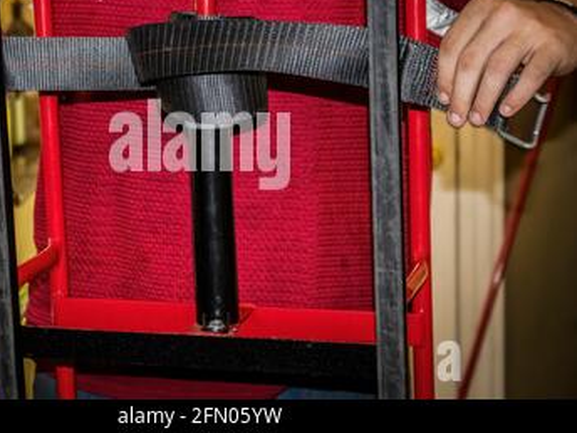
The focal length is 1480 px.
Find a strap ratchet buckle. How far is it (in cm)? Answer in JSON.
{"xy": [535, 126], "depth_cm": 156.0}
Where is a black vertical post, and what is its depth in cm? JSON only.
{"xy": [212, 190], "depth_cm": 128.7}
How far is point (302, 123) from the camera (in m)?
1.605
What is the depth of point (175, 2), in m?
1.602
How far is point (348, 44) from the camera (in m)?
1.191
